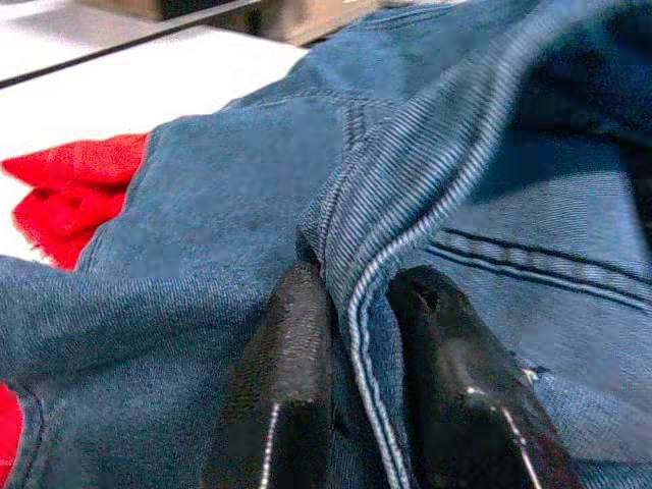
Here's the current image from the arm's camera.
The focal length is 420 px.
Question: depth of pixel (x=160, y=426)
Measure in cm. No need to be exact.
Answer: Roughly 10 cm

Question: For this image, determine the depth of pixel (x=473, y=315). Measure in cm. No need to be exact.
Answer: Roughly 7 cm

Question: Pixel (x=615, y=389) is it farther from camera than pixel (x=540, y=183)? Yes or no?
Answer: No

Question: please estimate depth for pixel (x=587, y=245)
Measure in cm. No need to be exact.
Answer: Roughly 10 cm

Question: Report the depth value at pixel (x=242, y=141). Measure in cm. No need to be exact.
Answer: Roughly 16 cm

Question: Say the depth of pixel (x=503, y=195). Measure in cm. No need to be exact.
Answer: Roughly 12 cm

